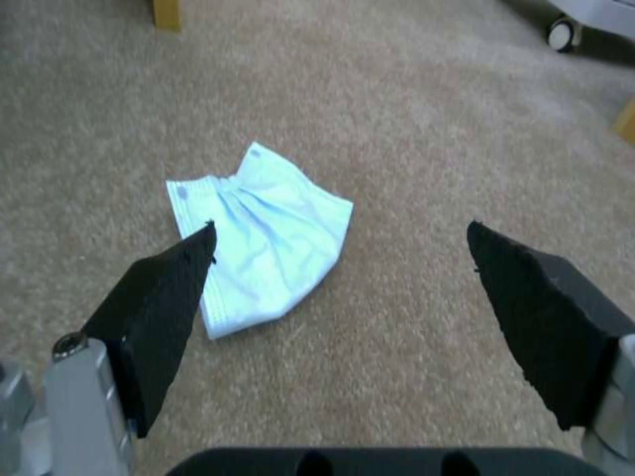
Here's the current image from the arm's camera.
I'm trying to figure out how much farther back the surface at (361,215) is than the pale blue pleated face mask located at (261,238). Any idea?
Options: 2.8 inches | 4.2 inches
2.8 inches
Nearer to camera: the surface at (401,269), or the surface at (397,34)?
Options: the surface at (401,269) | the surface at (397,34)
the surface at (401,269)
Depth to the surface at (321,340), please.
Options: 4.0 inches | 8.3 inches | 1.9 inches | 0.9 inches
8.3 inches
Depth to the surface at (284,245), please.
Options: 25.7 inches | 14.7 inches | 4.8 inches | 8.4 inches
8.4 inches
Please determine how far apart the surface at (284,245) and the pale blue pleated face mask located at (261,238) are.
0.6 inches
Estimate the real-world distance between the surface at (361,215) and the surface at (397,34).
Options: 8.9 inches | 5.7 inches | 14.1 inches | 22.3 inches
14.1 inches
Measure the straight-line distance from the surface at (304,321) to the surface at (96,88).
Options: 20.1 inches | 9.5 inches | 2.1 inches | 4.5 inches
9.5 inches
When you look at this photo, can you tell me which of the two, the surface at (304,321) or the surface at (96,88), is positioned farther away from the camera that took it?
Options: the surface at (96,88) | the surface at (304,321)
the surface at (96,88)
